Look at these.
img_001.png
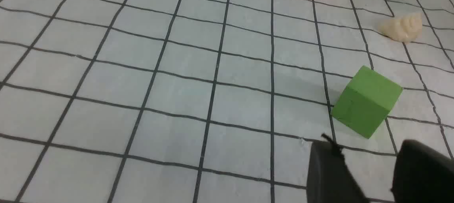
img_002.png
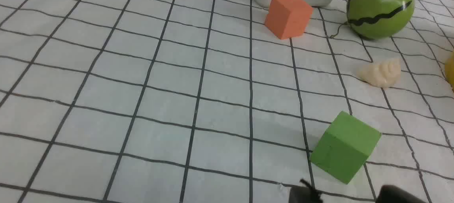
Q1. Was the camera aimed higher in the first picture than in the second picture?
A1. no

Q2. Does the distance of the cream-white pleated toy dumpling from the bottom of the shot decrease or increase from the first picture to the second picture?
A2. decrease

